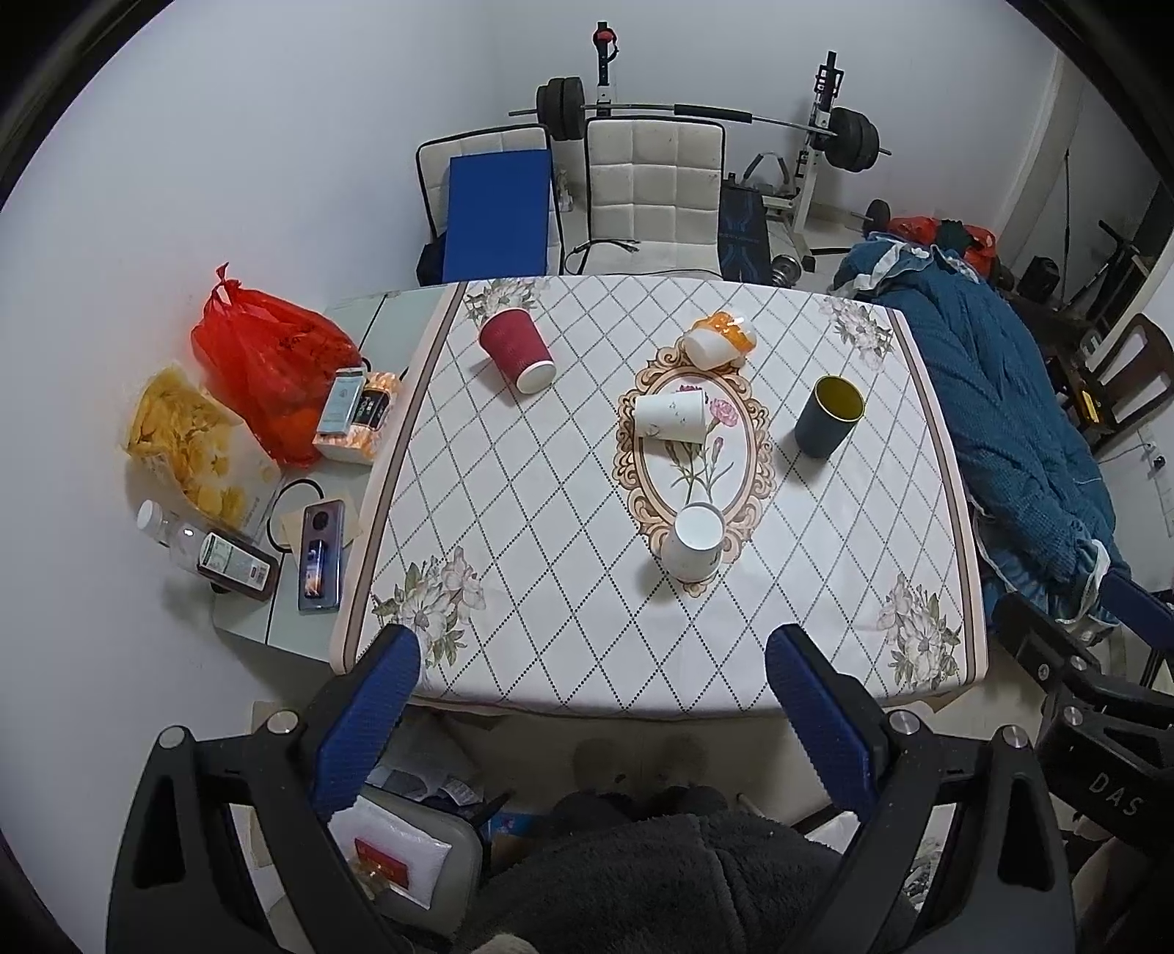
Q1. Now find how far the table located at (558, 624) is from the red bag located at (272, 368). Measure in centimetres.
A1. 55.9

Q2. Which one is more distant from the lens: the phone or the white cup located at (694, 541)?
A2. phone

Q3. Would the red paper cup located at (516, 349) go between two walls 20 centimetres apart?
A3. Yep

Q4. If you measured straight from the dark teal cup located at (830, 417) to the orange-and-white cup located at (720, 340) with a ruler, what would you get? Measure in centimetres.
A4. 19.8

